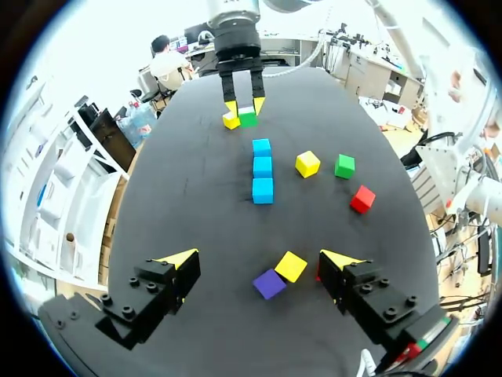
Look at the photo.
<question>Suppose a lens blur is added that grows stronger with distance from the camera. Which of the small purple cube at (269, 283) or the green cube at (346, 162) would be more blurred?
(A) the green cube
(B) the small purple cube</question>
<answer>A</answer>
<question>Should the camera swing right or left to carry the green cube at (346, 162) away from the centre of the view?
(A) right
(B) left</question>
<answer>B</answer>
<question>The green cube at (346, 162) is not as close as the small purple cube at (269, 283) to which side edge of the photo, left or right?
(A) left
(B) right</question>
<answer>A</answer>
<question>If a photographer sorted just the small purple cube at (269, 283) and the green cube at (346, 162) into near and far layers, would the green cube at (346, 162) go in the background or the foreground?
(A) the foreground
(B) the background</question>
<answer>B</answer>
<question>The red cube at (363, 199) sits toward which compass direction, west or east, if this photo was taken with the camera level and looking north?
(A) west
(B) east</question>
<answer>B</answer>
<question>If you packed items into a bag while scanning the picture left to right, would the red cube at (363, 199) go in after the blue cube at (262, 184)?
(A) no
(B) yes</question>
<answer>B</answer>
